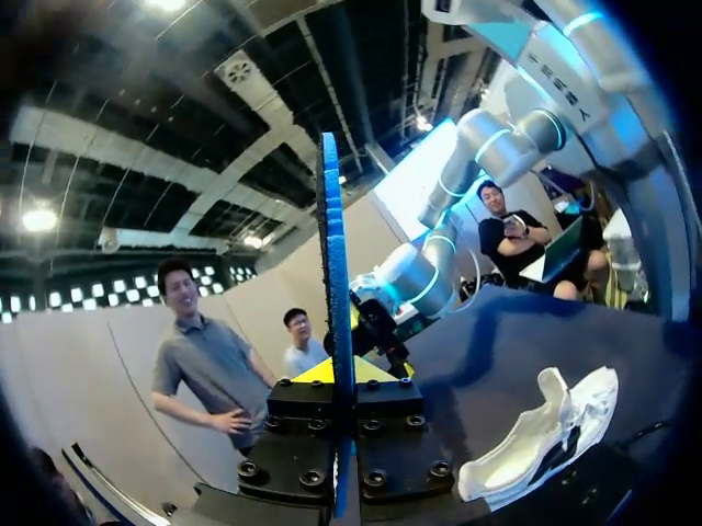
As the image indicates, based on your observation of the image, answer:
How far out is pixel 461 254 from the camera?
2.056 m

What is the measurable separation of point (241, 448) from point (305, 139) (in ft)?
15.663

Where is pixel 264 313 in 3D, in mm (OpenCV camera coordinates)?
(-980, 534, 2546)

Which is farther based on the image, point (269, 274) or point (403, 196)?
point (269, 274)

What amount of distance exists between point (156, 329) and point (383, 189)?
8.056 ft

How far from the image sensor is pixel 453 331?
33.11 inches

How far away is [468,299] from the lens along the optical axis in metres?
1.043

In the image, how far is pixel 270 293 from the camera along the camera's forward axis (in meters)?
2.709

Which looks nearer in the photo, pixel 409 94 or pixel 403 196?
pixel 403 196

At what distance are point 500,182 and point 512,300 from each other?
1.693 feet

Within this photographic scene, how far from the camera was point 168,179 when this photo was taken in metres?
2.887

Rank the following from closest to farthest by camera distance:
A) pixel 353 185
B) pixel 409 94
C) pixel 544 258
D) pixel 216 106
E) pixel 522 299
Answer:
pixel 522 299, pixel 544 258, pixel 216 106, pixel 409 94, pixel 353 185

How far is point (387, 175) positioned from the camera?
2.119m

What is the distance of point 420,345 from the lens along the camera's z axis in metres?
0.936

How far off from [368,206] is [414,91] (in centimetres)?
387.5

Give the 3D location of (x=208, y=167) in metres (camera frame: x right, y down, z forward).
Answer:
(-2.502, -1.807, 3.310)

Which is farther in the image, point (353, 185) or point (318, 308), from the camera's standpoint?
point (353, 185)

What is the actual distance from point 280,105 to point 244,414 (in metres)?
4.070

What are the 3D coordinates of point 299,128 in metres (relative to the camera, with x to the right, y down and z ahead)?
(-0.923, -2.626, 3.736)

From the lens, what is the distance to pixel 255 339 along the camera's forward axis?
2.379 meters

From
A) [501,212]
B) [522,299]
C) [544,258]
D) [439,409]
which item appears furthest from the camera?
[501,212]

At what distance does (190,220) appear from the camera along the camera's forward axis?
4.081 meters

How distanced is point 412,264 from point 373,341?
193mm
